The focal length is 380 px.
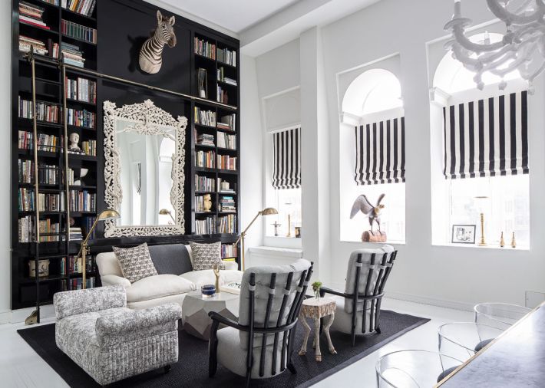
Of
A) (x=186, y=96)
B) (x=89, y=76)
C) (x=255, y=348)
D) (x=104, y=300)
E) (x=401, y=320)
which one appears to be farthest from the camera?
(x=186, y=96)

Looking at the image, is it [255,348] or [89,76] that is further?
[89,76]

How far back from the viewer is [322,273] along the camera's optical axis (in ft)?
20.7

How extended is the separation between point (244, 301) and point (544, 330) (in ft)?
6.08

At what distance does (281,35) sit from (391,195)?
345cm

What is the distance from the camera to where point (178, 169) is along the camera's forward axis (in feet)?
20.6

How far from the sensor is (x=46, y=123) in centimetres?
477

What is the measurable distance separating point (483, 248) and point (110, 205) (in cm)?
509

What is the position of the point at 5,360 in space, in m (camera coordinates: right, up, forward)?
(-2.43, -1.51, 3.43)

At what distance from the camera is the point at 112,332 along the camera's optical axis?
274cm

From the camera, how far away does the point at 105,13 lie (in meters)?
5.54

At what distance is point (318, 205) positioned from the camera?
629 centimetres

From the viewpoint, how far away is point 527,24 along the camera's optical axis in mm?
2168

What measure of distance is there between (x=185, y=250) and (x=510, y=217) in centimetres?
458

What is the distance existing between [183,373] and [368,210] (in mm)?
3995

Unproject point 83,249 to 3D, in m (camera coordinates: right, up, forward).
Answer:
(-2.40, -0.71, 4.78)

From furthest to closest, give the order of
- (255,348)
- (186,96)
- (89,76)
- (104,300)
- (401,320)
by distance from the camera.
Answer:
(186,96)
(89,76)
(401,320)
(104,300)
(255,348)

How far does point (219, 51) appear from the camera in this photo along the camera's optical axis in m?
7.00

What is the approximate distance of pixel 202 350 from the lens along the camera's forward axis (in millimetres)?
3592

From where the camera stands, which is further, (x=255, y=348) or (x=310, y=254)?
(x=310, y=254)

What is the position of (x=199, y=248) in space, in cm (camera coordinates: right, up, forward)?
(-109, -83, 568)

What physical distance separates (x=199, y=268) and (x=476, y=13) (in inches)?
199

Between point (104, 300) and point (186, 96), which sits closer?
point (104, 300)
